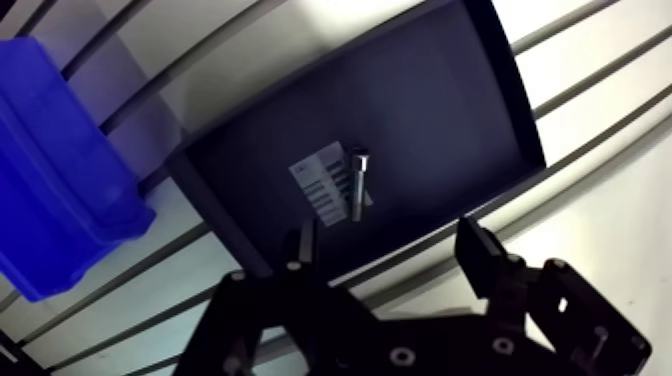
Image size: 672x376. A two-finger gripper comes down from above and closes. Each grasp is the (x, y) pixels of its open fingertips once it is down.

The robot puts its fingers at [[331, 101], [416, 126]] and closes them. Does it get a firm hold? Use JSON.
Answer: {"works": false, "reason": "misses"}

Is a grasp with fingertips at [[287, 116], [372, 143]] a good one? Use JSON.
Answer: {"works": false, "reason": "slips"}

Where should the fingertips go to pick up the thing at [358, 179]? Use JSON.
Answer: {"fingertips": [[317, 170], [397, 171]]}

